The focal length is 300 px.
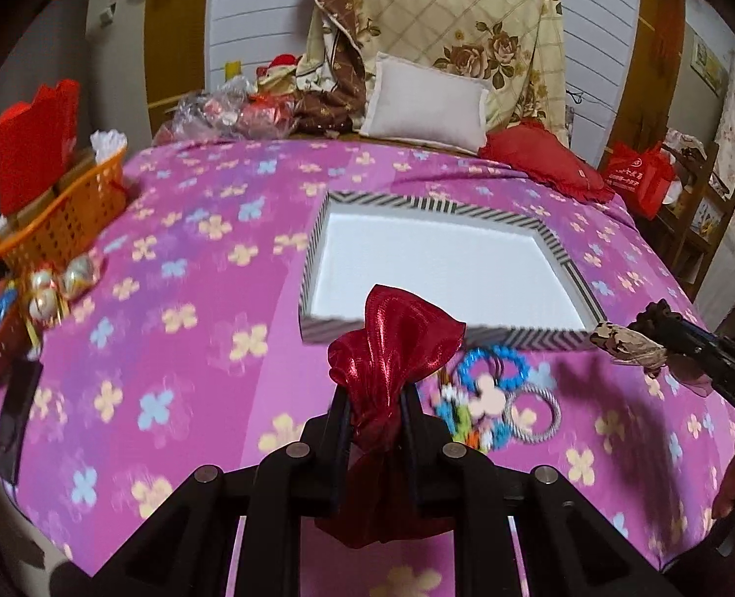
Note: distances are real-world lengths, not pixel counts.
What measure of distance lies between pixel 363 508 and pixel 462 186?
56.9cm

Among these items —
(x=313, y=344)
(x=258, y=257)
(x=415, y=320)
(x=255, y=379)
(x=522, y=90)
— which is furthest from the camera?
(x=522, y=90)

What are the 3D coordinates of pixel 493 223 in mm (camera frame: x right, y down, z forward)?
(186, -114, 413)

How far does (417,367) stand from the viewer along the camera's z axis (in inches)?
4.33

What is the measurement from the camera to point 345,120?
2.679 ft

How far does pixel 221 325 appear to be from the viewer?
264 mm

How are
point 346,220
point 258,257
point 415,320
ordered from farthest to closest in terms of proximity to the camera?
point 346,220 > point 258,257 > point 415,320

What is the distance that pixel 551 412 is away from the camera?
220 mm

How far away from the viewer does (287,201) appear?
0.425 metres

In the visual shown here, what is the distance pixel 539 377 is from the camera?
0.247 metres

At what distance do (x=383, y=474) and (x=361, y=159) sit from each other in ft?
1.976

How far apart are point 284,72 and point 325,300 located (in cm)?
95.8

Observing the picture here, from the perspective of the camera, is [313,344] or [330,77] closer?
[313,344]

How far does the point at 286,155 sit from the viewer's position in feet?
1.947

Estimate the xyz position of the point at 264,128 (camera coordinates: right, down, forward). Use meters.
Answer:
(-0.303, -0.497, 0.747)

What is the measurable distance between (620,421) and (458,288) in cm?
23.8

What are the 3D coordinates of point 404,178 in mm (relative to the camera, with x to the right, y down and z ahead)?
(64, -211, 500)

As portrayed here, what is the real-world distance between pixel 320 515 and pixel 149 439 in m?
0.209

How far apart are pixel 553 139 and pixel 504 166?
30.5 centimetres

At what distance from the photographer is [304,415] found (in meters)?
0.211

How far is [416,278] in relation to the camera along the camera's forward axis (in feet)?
1.072

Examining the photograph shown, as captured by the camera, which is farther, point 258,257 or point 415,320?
point 258,257

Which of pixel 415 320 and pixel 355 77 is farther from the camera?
pixel 355 77
